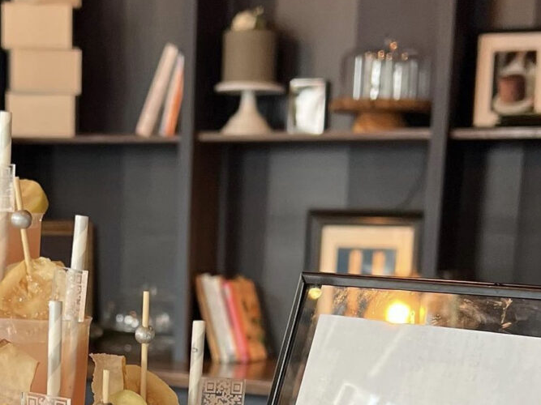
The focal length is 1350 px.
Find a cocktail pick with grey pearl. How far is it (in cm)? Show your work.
Pixel: (144, 343)
Edge pixels: (143, 398), (145, 290)
Size in the image = √((145 - 143)² + (398 - 290)²) = 108 px
Real size ≈ 6.3 cm
Distance from the camera = focal length × real size / size in the image = 1350 × 6.3 / 108 = 78.8 cm
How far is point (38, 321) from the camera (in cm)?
78.4
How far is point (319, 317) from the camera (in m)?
0.748
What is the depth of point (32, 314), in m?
0.793
